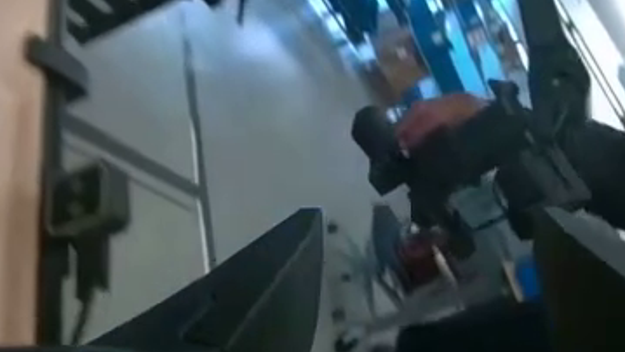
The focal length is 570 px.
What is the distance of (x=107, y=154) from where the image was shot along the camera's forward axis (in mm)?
1913

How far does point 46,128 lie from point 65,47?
92mm

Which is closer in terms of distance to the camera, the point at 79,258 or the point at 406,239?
the point at 79,258

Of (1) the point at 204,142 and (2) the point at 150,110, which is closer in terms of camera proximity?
(2) the point at 150,110

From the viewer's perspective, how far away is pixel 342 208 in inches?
147.88

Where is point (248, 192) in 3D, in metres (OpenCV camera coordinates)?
(-0.288, 0.073, 2.697)

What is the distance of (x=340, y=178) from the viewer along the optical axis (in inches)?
155.48

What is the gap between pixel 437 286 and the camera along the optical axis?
9.422 feet

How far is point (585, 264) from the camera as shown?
0.266 ft

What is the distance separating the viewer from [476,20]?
15.607 ft

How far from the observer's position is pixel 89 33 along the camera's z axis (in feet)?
2.65

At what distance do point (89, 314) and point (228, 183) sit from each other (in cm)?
220.1

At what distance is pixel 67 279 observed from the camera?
402mm

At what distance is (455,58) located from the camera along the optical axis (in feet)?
16.07

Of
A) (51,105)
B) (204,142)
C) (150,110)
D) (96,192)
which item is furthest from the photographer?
(204,142)

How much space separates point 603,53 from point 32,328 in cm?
490.0

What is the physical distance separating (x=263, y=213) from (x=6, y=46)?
7.687 feet

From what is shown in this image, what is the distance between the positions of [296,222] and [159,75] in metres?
2.44

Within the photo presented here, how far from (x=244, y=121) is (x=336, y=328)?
3.807 ft

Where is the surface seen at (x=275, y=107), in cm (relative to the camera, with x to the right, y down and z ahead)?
(-20.9, -41.8, 344.5)

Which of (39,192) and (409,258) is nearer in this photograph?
(39,192)

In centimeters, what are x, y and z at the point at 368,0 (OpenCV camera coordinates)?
(49.1, -152.9, 481.9)

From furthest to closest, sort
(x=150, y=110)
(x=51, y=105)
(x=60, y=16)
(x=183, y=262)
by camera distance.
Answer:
(x=150, y=110) > (x=183, y=262) > (x=60, y=16) > (x=51, y=105)
